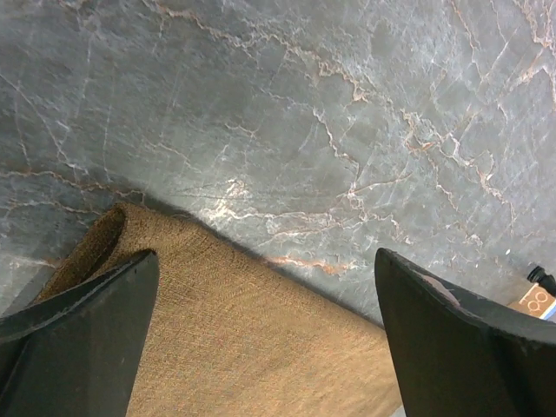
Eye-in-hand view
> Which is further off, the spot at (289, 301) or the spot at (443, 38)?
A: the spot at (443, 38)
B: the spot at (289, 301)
B
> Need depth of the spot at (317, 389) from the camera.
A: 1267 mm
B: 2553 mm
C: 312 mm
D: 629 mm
C
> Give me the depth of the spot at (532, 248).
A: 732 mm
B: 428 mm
B
